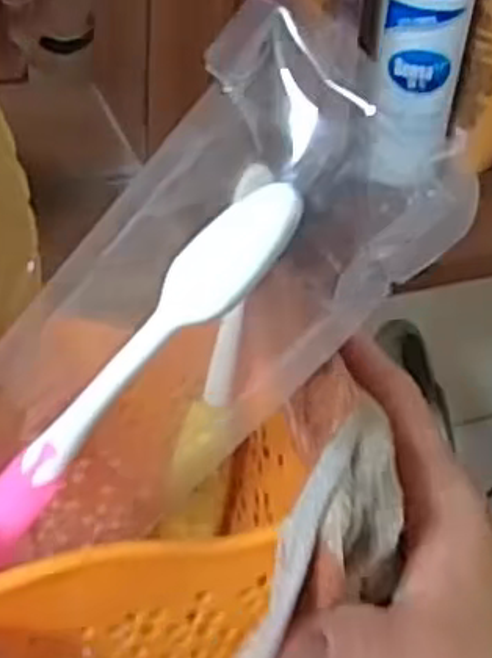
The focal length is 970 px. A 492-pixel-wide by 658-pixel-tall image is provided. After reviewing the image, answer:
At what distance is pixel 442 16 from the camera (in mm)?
445

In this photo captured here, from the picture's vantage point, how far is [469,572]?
0.256 meters

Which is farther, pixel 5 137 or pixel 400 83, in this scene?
pixel 400 83

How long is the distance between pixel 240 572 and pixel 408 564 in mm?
61

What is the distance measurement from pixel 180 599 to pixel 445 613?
0.249 feet

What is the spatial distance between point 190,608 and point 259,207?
10.2 cm

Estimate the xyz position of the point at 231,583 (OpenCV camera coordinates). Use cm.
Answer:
(-0.3, 5.7, 21.5)

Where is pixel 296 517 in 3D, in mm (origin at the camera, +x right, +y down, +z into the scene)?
(11, 39, 200)

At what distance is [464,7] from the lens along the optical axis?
1.466ft

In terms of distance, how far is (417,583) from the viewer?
25.1 centimetres

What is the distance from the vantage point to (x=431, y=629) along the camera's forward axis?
0.795 ft

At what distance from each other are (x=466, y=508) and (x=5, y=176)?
15.0 cm

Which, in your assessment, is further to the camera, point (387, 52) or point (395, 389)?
point (387, 52)

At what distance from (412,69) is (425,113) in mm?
24

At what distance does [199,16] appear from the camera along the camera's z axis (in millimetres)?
371

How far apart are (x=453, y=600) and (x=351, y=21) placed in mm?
278

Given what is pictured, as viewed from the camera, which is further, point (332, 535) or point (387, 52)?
point (387, 52)

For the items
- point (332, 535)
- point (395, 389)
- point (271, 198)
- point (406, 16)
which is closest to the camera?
point (271, 198)

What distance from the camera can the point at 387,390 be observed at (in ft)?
0.882

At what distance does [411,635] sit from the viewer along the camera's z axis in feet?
0.784

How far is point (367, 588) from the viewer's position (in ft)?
0.844

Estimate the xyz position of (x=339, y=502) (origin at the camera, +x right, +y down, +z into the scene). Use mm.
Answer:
(20, 36, 201)

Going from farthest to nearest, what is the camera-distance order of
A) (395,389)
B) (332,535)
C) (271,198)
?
1. (395,389)
2. (332,535)
3. (271,198)
